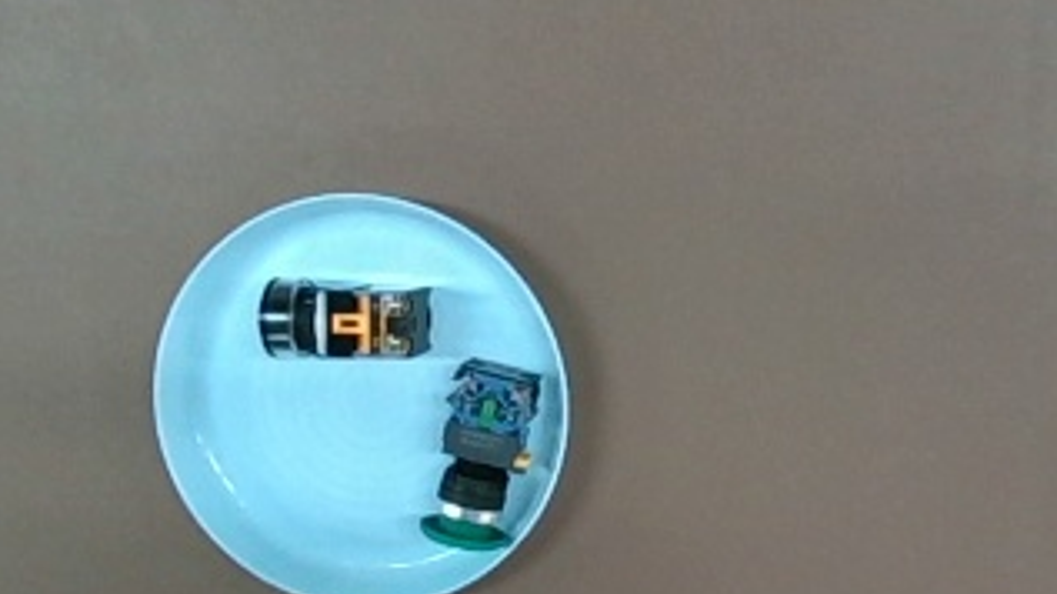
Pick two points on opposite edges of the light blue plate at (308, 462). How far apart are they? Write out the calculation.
Actual size ≈ 18.4 cm
Opposite edges: (155, 402), (568, 402)
Size in pixels = 568 - 155 = 413 px
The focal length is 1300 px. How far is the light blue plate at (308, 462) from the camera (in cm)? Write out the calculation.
Depth = focal length * actual size / size in pixels = 1300 * 18.4 / 413 = 57.9 cm
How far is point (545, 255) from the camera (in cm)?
56.9
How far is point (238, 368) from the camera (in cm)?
57.9
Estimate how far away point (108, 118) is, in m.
0.574
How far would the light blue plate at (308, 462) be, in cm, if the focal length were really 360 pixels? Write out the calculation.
Depth = focal length * actual size / size in pixels = 360 * 18.4 / 413 = 16.0 cm
